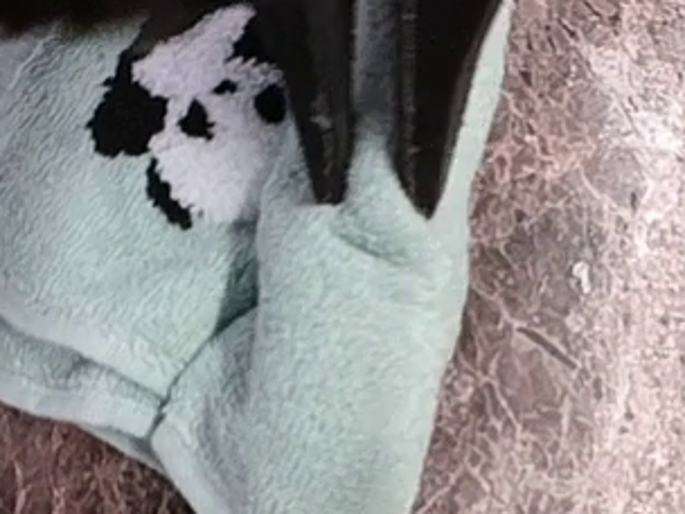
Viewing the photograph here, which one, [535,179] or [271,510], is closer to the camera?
[271,510]

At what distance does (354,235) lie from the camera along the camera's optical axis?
14.3 cm

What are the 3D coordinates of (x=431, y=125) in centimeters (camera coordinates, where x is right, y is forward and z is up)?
(1.5, 12.7, 2.2)

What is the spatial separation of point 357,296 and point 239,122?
47 millimetres

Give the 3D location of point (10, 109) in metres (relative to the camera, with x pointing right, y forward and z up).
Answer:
(-0.081, 0.173, 0.035)

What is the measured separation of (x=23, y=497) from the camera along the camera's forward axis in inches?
6.78

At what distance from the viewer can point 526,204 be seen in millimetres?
189

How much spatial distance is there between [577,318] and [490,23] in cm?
9.3

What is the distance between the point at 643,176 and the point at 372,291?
9.2 cm

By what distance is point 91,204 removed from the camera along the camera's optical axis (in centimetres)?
16.4

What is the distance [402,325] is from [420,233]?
0.02m

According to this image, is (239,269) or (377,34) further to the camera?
(239,269)

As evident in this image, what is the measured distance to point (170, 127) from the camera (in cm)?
16.3

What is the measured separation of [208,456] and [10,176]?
8.0 cm

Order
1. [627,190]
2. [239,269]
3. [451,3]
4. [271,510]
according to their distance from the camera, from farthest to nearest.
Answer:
[627,190] > [239,269] > [271,510] > [451,3]

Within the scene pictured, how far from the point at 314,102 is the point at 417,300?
0.04 meters

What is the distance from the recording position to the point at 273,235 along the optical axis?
0.15 metres

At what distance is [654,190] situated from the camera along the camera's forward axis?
0.622 feet

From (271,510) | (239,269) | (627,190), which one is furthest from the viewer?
(627,190)

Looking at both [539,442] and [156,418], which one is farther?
[539,442]

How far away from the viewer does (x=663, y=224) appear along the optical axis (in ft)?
0.62

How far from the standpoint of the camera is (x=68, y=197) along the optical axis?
0.16 m

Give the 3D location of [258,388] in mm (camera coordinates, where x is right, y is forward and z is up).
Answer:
(-16, 144, -25)
